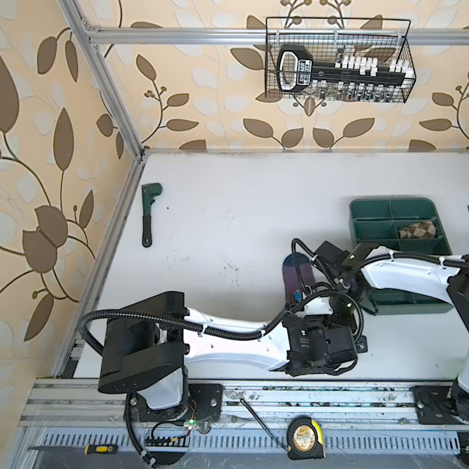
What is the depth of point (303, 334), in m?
0.577
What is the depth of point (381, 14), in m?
0.904
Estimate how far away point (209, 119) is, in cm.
115.8
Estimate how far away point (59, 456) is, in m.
0.702
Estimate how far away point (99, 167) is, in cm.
104.3
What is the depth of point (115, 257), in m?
0.988
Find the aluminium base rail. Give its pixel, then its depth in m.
(255, 416), 0.735 m
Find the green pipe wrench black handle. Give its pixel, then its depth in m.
(148, 189), 1.104 m
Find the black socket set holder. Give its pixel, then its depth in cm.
(296, 71), 85.1 cm
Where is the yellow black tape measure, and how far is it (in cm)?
(305, 441), 68.1 cm
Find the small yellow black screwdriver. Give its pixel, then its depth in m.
(88, 449), 0.694 m
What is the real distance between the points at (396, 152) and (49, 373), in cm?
115.2
